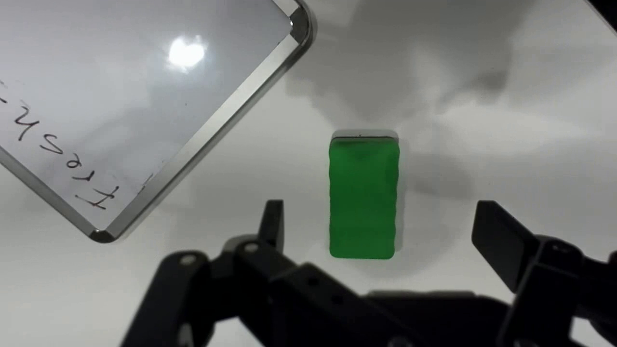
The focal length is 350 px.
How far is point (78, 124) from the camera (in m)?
0.300
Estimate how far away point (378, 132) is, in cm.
28.2
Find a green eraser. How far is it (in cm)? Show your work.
Position in the image: (364, 198)
Edges: (364, 130), (364, 259)
Apparent size = 259 − 130 = 129 px
Physical size ≈ 11.0 cm
Depth = focal length × physical size / apparent size = 350 × 11.0 / 129 = 29.8 cm
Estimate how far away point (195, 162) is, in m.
0.302
